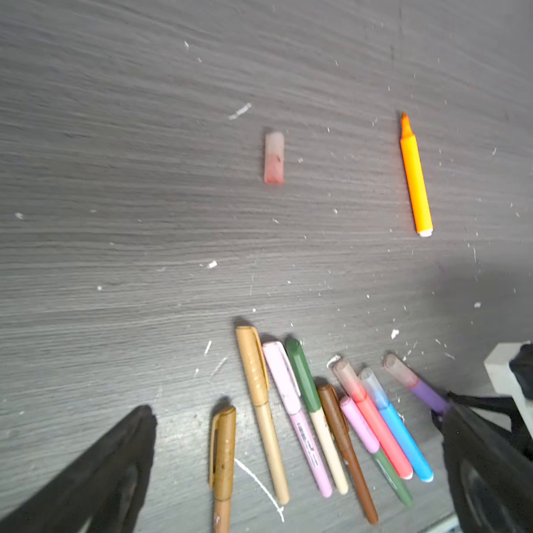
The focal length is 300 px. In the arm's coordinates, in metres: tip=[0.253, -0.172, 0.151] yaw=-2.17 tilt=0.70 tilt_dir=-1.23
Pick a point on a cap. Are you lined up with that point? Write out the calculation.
Cap: pixel (273, 158)
Where the gripper would land if lowered vertically: (205, 343)
Gap right in the picture ≈ 0.047 m
Gap up in the picture ≈ 0.134 m
Picture right, in the arm's axes = (cos(yaw), sin(yaw)) = (cos(-2.17), sin(-2.17)) = (-0.564, -0.826)
Picture up, in the arm's axes = (-sin(yaw), cos(yaw)) = (0.826, -0.564)
Move = gap right × picture right + gap up × picture up = 0.047 × (-0.564, -0.826) + 0.134 × (0.826, -0.564) = (0.084, -0.114) m
Goal = tip + move = (0.253, -0.172) + (0.084, -0.114) = (0.337, -0.286) m
Distance to move = √(0.084² + (-0.114)²) = 0.142 m
Lined up (within 0.02 m)? 0.142 ≥ 0.02, so no
